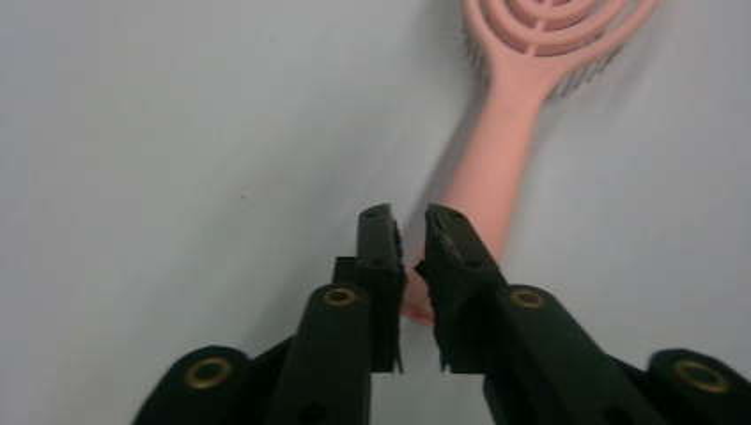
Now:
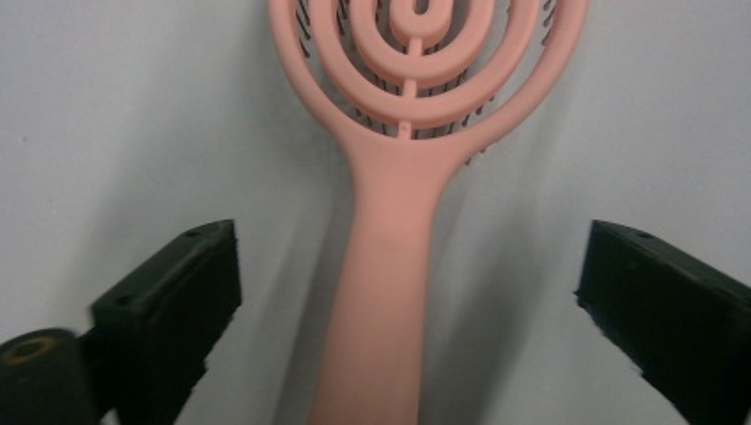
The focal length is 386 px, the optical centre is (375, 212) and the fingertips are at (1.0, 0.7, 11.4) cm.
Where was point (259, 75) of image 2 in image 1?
[427, 23]
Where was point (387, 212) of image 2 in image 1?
[511, 95]
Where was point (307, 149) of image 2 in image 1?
[452, 74]
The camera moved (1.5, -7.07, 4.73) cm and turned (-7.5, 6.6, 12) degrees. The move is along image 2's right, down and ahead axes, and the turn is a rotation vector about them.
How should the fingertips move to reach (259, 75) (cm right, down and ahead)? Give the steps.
In image 1: (427, 23)
Lens distortion: small
Corrected for the turn = (427, 23) rotated by (7.5, -6.6, -12) degrees = (336, -46)
Disparity in y = -46 − 75 = -121 px
Pixels from centre = -46 − 212 = -258 px
Depth = (focal length × move down − pixels from centre × move ahead) ÷ disparity = (386 × (-7.07) − (-258) × 4.73) ÷ (-121) = (-2729.02 − (-1220.34)) ÷ (-121) = -1508.68 ÷ (-121) = 12.5 cm
Right of the camera = (x − centre x) × depth ÷ focal length = (259 − 375) × 12.5 ÷ 386 = -3.8 cm
Down from the camera = (y − centre y) × depth ÷ focal length = (75 − 212) × 12.5 ÷ 386 = -4.4 cm
From the fingertips = (right, down, depth) − fingertips = (-3.8, -4.4, 12.5) − (1.0, 0.7, 11.4) = (-4.8, -5.1, 1.1) cm
Between the fingers? no
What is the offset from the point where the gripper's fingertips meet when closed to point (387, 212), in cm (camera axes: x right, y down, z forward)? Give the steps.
In image 1: (511, 95)
Lens distortion: small
Corrected for the turn = (511, 95) rotated by (7.5, -6.6, -12) degrees = (436, 20)
Disparity in y = 20 − 212 = -192 px
Pixels from centre = 20 − 212 = -192 px
Depth = (focal length × move down − pixels from centre × move ahead) ÷ disparity = (386 × (-7.07) − (-192) × 4.73) ÷ (-192) = (-2729.02 − (-908.16)) ÷ (-192) = -1820.86 ÷ (-192) = 9.5 cm
Right of the camera = (x − centre x) × depth ÷ focal length = (387 − 375) × 9.5 ÷ 386 = 0.3 cm
Down from the camera = (y − centre y) × depth ÷ focal length = (212 − 212) × 9.5 ÷ 386 = 0.0 cm
From the fingertips = (right, down, depth) − fingertips = (0.3, 0.0, 9.5) − (1.0, 0.7, 11.4) = (-0.7, -0.7, -1.9) cm
Between the fingers? maybe
